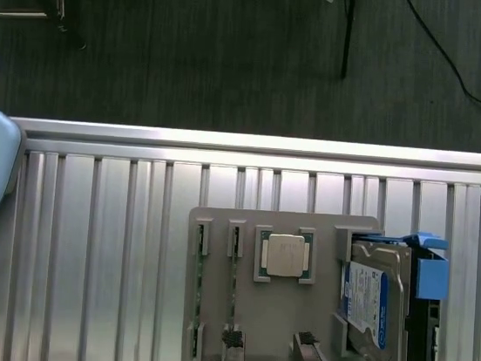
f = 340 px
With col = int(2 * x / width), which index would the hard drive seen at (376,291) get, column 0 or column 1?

column 1

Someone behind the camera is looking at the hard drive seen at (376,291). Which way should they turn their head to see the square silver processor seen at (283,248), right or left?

left

